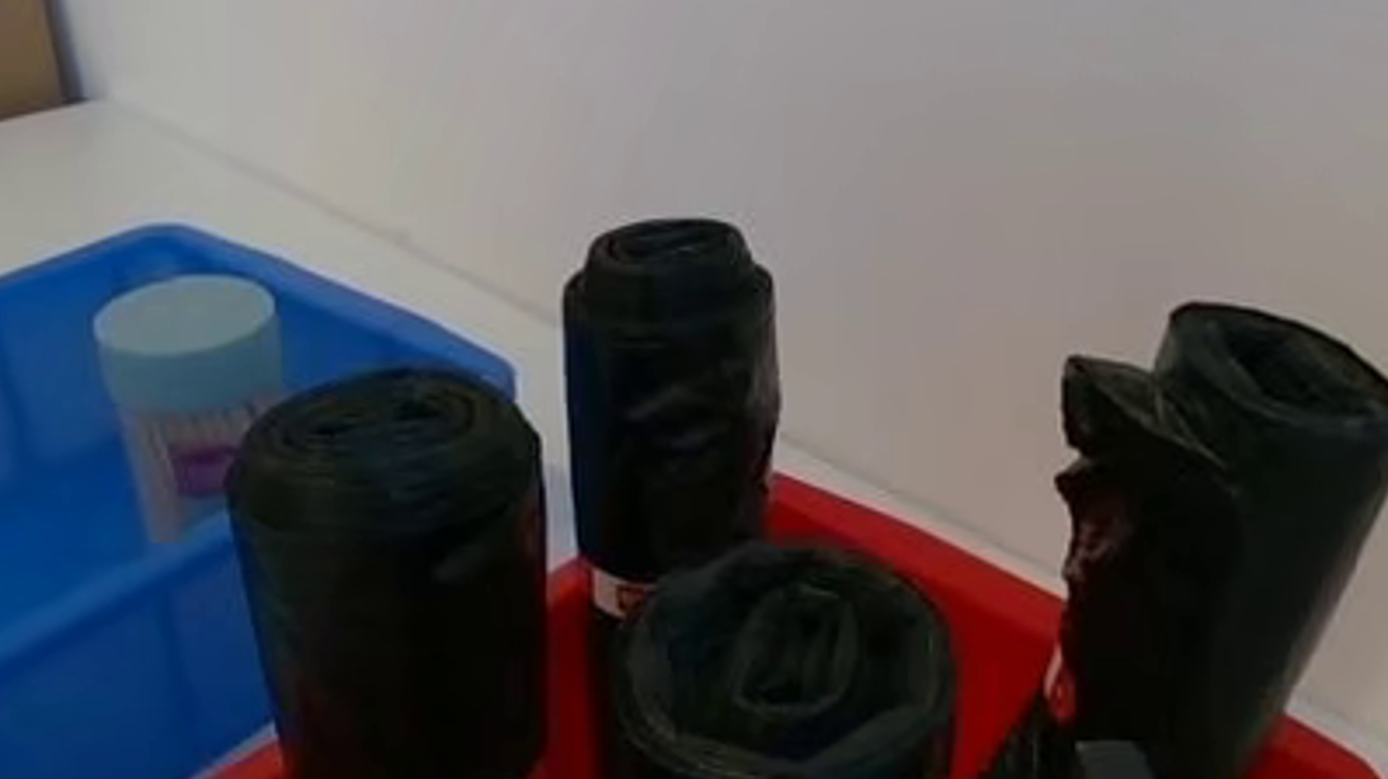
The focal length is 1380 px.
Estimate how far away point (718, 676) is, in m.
0.164
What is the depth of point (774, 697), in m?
0.162
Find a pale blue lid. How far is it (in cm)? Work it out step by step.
Position in the image: (186, 342)
Opposite edges: (98, 355), (277, 333)
Size in pixels = sqrt((277 - 98)**2 + (355 - 333)**2) = 180 px
Real size ~ 4.8 cm
Depth = focal length * real size / size in pixels = 1380 * 4.8 / 180 = 36.8 cm
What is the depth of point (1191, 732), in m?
0.237
